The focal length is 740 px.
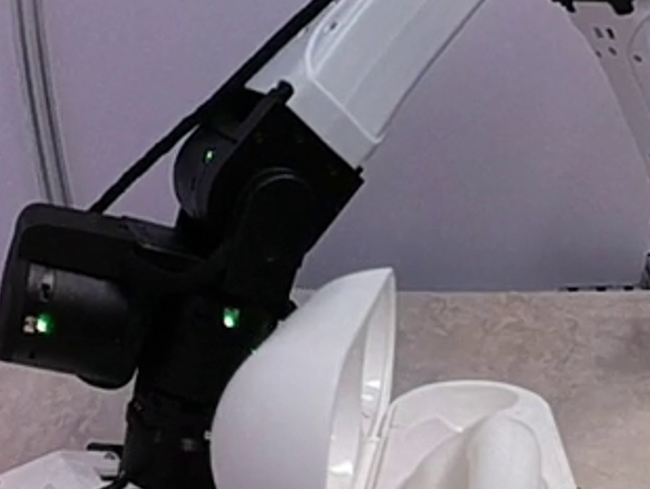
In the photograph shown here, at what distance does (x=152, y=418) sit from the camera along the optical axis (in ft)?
1.09

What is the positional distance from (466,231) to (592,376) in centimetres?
27.9

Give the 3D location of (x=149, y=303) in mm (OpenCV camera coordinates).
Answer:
(-76, 26, 316)

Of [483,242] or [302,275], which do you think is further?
[302,275]

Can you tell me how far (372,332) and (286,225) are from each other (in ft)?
0.71

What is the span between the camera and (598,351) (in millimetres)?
597

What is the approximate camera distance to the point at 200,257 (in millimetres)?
318

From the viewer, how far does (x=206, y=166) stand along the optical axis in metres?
0.32

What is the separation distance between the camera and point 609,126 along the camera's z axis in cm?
72.2

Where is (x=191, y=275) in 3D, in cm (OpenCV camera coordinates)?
(-5.7, 1.4, 31.4)

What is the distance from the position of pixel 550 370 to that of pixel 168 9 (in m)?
0.58

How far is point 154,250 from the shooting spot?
12.26 inches

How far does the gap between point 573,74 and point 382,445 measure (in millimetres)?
703

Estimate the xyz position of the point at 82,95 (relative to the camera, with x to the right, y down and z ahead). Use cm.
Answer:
(-31.1, -18.0, 89.8)

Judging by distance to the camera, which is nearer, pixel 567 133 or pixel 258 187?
pixel 258 187

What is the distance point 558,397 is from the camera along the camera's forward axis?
0.55 metres

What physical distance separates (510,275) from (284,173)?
1.821ft

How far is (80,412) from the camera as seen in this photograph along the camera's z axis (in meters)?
0.61

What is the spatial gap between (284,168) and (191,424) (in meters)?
0.12

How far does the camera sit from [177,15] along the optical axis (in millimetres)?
823

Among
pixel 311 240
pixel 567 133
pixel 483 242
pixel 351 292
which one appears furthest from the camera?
pixel 483 242

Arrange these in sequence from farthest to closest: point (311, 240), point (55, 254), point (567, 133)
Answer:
1. point (567, 133)
2. point (311, 240)
3. point (55, 254)

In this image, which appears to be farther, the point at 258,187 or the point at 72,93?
the point at 72,93
